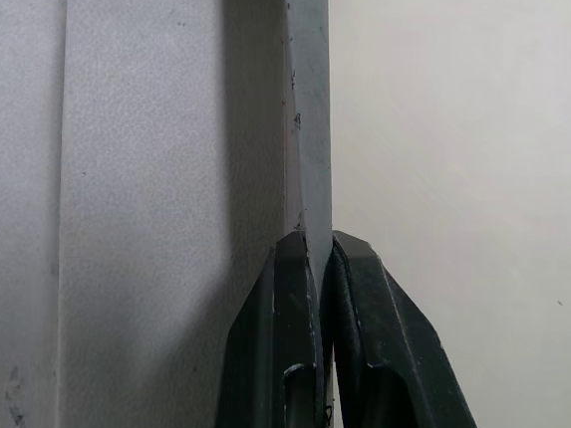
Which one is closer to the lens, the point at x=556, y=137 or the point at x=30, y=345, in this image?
the point at x=30, y=345
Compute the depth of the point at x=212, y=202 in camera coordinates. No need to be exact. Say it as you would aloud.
ten centimetres
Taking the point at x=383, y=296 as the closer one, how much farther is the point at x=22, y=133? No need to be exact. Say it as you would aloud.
four centimetres
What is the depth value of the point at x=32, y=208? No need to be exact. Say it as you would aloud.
ten centimetres
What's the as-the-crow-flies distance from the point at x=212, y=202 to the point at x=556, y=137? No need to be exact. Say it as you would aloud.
ten centimetres
